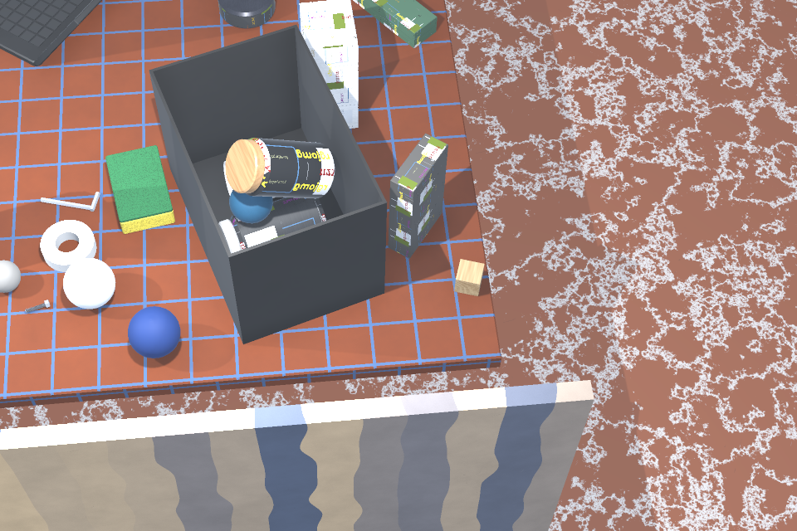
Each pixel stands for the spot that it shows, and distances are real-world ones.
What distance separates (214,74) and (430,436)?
68.1 cm

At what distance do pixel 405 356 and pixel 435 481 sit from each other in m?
0.378

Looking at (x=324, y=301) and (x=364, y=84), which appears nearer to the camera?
(x=324, y=301)

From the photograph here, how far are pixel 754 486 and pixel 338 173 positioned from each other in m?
1.051

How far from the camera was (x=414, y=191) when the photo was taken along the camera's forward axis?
5.486ft

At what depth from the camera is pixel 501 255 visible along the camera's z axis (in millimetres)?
2593

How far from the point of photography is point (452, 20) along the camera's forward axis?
289.7 cm

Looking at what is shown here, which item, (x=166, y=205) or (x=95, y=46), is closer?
(x=166, y=205)

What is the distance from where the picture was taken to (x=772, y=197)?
267.8 cm

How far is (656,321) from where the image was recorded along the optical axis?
2526 millimetres

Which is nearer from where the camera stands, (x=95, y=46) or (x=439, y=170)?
(x=439, y=170)

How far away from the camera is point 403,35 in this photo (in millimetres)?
1995

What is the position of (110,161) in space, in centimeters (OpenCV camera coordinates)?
(-39.8, -14.4, 183.8)

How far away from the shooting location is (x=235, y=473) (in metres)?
1.298

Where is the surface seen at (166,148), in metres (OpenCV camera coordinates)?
(-0.317, -0.161, 1.821)

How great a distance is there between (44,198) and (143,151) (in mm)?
150

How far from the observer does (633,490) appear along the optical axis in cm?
235.0
